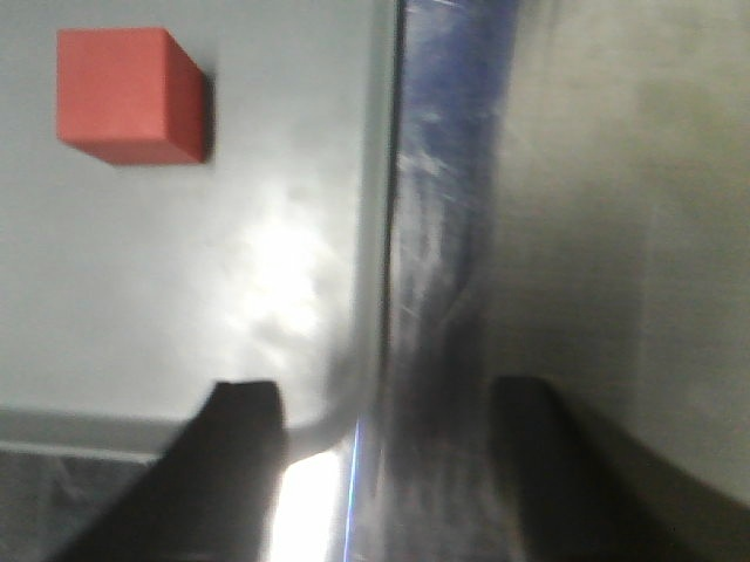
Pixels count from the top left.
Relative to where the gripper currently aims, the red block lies 79 mm to the left and 57 mm up.
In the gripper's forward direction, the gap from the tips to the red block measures 97 mm.
